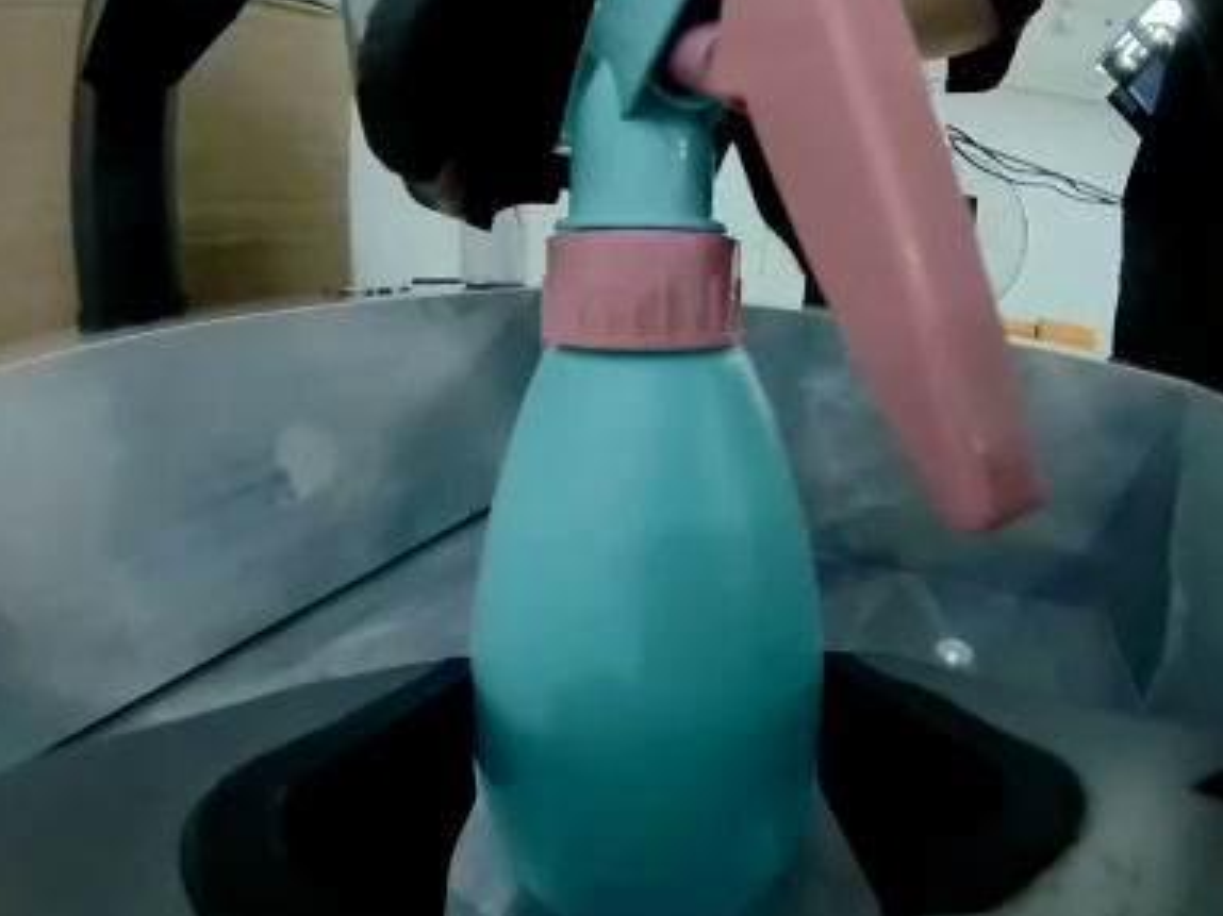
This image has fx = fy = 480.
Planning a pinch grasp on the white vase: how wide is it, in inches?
This photo doesn't show any white vase.

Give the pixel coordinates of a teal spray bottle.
(640, 665)

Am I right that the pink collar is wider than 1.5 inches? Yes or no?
no

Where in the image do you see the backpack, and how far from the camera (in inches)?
I can't find the backpack in this picture.

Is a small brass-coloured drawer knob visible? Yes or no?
no

